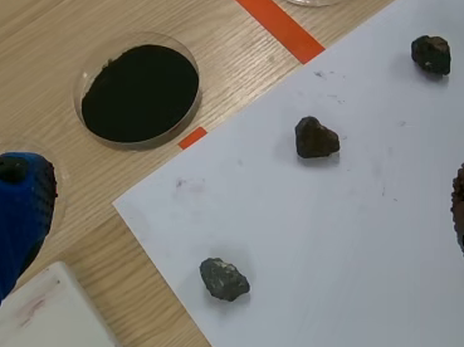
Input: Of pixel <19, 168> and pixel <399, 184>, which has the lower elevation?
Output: pixel <399, 184>
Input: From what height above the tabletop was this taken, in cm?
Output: 29.0
